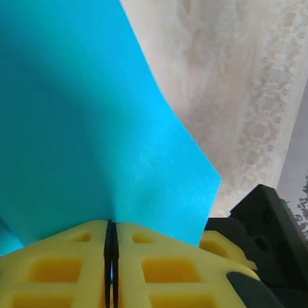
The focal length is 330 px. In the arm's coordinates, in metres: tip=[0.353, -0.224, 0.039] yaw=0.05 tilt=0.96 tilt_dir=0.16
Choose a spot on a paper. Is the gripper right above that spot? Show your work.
Paper: at (14, 72)
Where the gripper would land: (51, 207)
Gap right in the image ≈ -0.021 m
Gap up in the image ≈ 0.050 m
Image right, in the arm's axes = (cos(yaw), sin(yaw)) = (cos(0.05), sin(0.05)) = (0.999, 0.050)
Image up, in the arm's axes = (-sin(yaw), cos(yaw)) = (-0.050, 0.999)
Move = gap right * image right + gap up * image up = -0.021 * (0.999, 0.050) + 0.050 * (-0.050, 0.999) = (-0.023, 0.049) m
Goal = tip + move = (0.353, -0.224) + (-0.023, 0.049) = (0.330, -0.175) m
Length of the move = sqrt((-0.023)^2 + 0.049^2) = 0.054 m
Lined up (within 0.02 m)? 0.054 >= 0.02, so no
